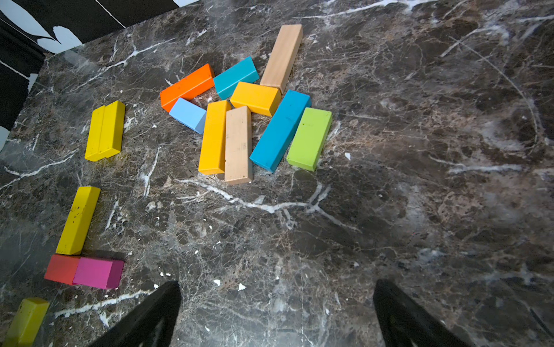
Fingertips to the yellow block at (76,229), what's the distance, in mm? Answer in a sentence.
The distance separating the yellow block at (76,229) from the fingertips is 328mm.
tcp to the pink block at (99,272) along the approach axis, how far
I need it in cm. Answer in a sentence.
Ignoring sideways offset, the pink block at (99,272) is ahead of the fingertips along the approach axis by 9.9cm.
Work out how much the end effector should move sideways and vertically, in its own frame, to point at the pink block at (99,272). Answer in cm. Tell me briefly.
The gripper should go 21.4cm left and 11.3cm down.
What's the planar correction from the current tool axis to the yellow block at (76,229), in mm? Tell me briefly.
Go 278mm left and 92mm down.
